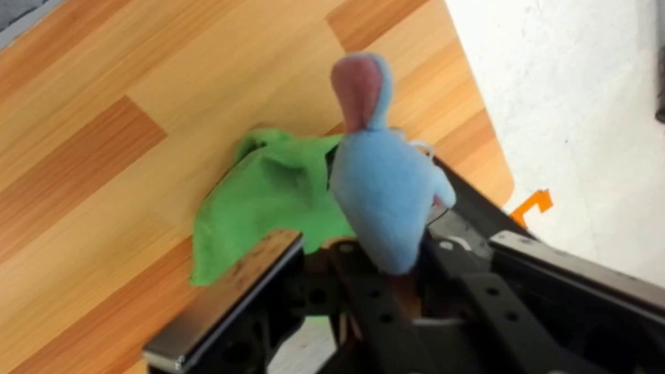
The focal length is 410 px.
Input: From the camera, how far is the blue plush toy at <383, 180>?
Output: Depth: 123 mm.
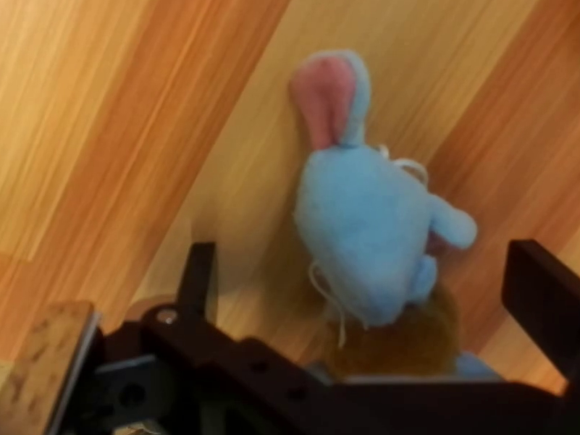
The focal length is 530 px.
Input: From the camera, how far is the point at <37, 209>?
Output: Depth: 144 mm.
